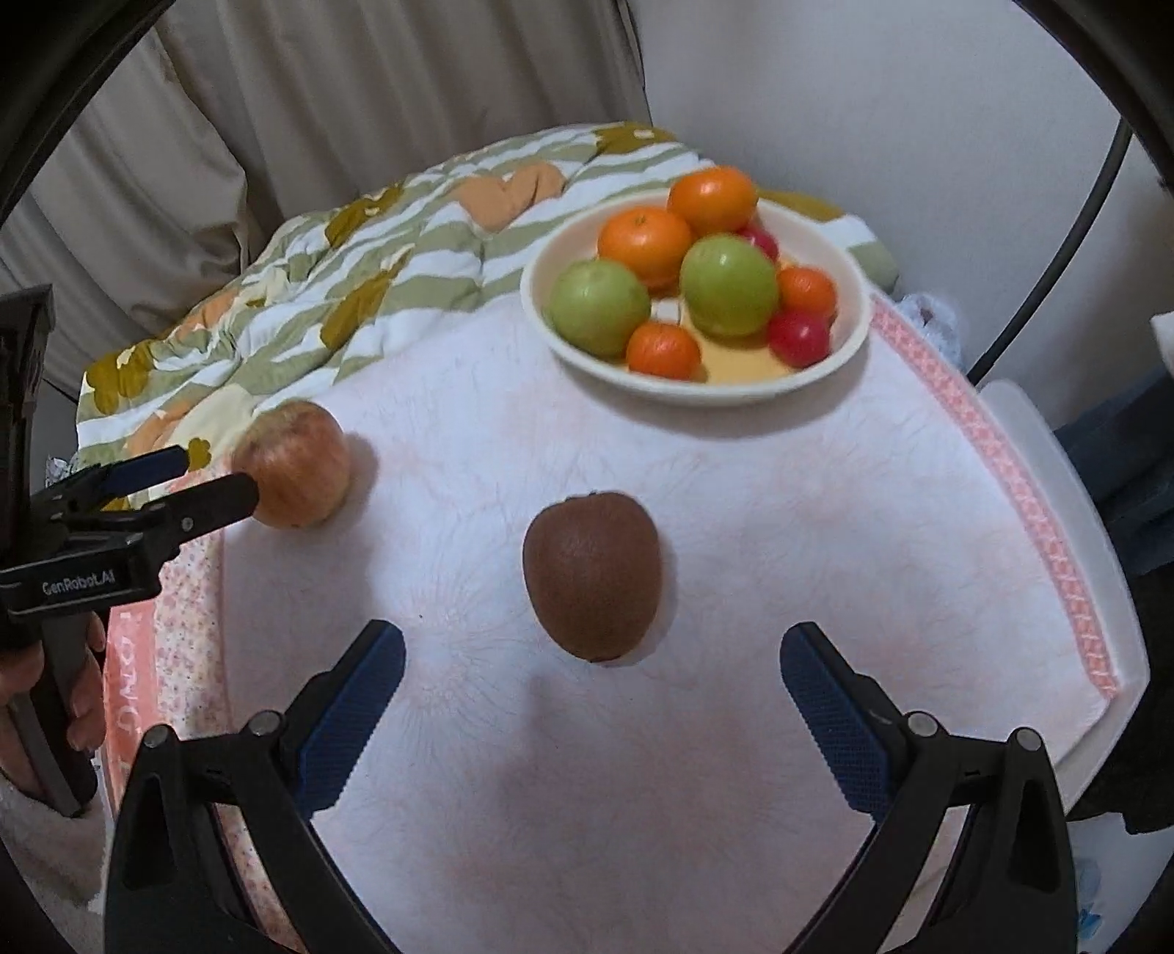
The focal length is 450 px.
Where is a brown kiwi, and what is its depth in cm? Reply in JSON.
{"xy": [588, 551], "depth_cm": 15.5}
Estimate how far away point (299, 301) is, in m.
0.680
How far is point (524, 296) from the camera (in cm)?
23.0
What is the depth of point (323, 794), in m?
0.060
